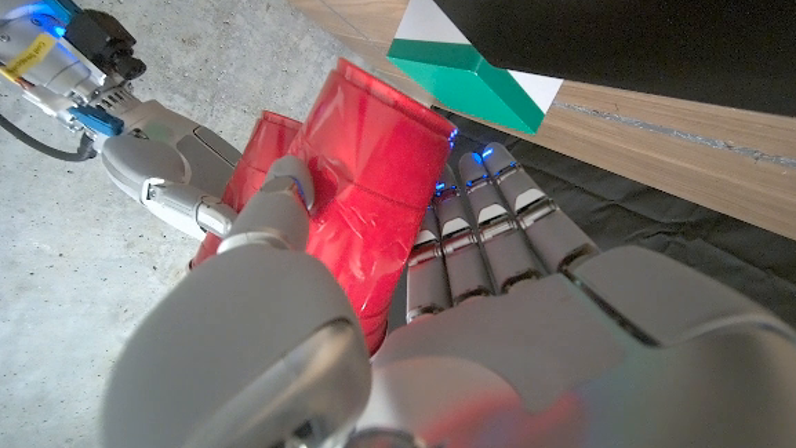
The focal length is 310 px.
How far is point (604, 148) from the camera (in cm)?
51.7
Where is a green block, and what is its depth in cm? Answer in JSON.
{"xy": [478, 88], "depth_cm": 28.1}
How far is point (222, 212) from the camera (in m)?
0.213
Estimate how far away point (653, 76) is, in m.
0.131
